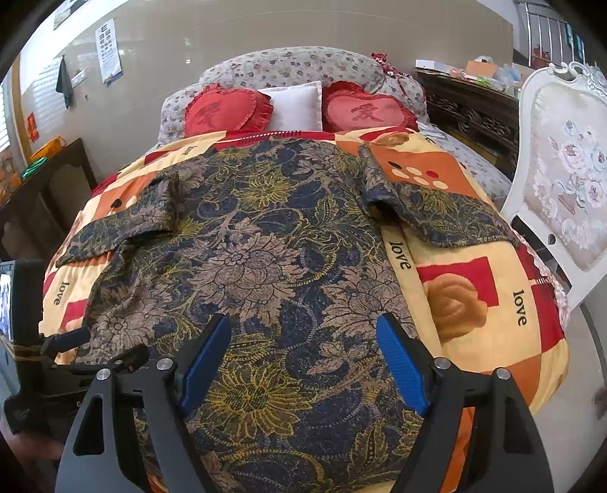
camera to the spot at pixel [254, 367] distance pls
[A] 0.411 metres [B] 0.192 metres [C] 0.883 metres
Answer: B
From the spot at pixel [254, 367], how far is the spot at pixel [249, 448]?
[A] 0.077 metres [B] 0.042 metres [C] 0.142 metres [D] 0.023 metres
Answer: A
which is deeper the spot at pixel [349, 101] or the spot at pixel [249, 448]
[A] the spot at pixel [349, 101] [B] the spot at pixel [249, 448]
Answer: A
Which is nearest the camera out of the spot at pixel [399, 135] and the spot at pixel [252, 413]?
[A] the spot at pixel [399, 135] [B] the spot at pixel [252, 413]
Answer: B
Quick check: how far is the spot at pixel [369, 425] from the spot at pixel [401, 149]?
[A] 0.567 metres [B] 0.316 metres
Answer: A
